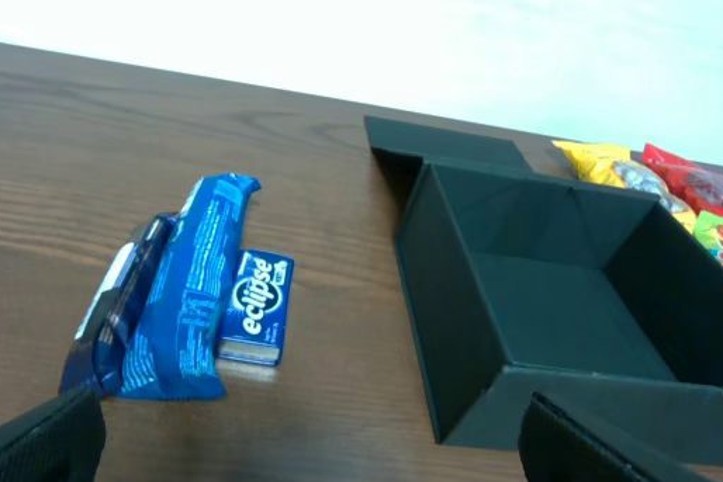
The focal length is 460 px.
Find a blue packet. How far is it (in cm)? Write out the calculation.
Position in the image: (253, 325)
Opposite edges: (228, 302), (285, 311)
Apparent size = √((285 - 228)² + (311 - 302)²) = 58 px
Physical size ≈ 3.5 cm
Depth = focal length × physical size / apparent size = 460 × 3.5 / 58 = 27.8 cm
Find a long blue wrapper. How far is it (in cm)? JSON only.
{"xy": [169, 360], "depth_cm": 23.3}
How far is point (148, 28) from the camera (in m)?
0.549
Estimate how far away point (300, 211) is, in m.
0.402
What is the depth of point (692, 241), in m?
0.330
